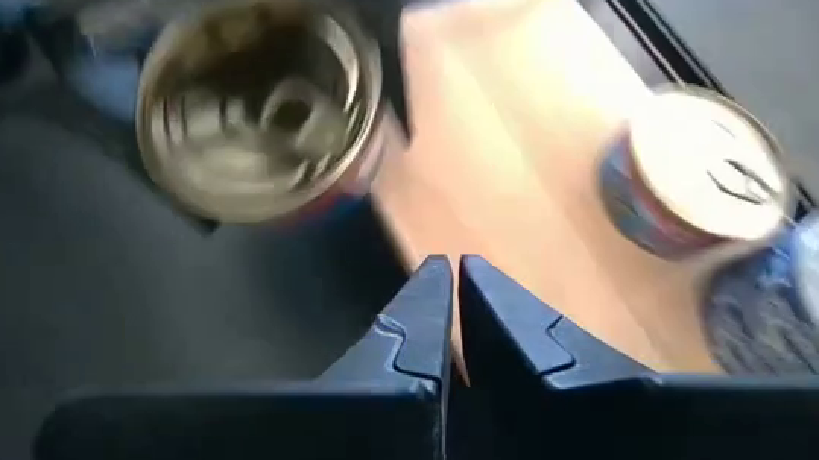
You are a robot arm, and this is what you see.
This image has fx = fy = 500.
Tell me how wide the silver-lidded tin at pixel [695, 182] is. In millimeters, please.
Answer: Somewhere near 94mm.
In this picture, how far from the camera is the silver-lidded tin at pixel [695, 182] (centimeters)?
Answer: Looks like 24.7cm.
